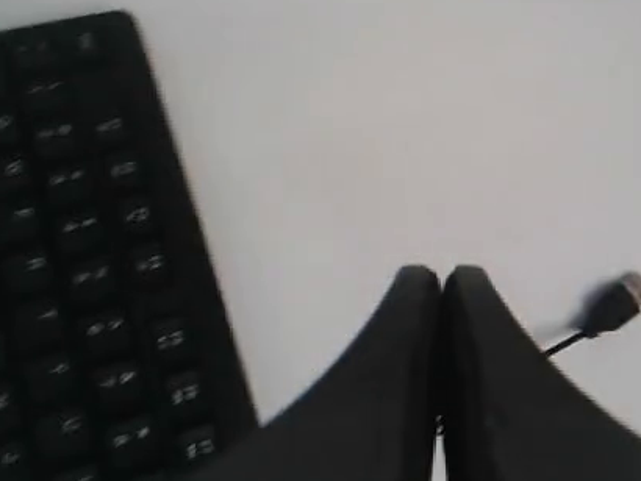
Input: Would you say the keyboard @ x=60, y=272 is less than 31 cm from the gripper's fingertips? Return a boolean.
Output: true
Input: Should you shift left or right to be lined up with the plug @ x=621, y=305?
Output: right
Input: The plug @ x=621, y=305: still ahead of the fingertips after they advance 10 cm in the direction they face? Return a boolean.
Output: true
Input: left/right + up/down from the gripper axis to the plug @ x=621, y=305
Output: right 8.1 cm; down 10.4 cm
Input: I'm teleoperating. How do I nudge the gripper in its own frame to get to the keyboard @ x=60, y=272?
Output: left 12.9 cm; down 6.1 cm; forward 13.8 cm
